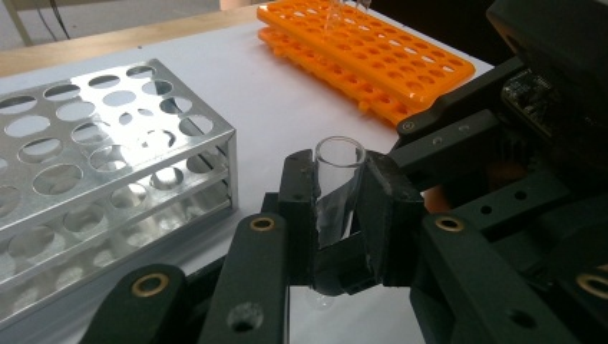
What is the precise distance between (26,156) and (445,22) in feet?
3.740

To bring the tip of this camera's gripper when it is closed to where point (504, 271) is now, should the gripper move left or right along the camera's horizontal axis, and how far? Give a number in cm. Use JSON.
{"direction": "right", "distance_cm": 2.8}

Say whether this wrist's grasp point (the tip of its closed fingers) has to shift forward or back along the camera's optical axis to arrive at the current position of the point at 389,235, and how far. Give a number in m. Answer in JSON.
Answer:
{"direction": "back", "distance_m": 0.033}

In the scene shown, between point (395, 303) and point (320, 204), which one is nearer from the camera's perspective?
point (320, 204)

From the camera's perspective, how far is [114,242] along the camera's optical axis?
6.90 inches

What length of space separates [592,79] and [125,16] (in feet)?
7.612

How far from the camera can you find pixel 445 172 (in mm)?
132

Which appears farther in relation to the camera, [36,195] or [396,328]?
[396,328]

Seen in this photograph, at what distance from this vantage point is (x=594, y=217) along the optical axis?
0.274ft

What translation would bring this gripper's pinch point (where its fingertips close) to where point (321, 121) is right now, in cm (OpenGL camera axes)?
(0.9, 5.9, -20.4)

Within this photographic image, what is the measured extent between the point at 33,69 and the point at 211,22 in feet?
0.806

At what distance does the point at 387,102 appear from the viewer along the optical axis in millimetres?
324

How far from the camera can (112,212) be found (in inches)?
6.58

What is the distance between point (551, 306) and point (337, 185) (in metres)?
0.059

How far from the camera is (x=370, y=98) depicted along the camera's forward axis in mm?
318

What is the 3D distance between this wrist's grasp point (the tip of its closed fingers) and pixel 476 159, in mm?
64

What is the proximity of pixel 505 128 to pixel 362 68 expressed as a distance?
0.212 metres

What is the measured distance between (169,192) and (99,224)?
0.038 metres

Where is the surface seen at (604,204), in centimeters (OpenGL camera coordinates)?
(8.2, -0.9, -8.4)

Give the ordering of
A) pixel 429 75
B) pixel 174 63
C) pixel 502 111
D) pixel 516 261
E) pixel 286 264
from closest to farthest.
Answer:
pixel 286 264, pixel 516 261, pixel 502 111, pixel 429 75, pixel 174 63

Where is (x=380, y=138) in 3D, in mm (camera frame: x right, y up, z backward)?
(76, 33, -307)

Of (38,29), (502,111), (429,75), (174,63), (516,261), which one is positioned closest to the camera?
(516,261)

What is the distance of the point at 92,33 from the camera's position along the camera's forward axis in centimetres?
168.7

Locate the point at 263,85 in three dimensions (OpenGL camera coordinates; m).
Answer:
(-0.046, 0.098, -0.350)

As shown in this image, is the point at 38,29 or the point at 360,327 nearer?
the point at 360,327

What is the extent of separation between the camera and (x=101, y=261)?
173 mm

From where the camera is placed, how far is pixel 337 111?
33.1cm
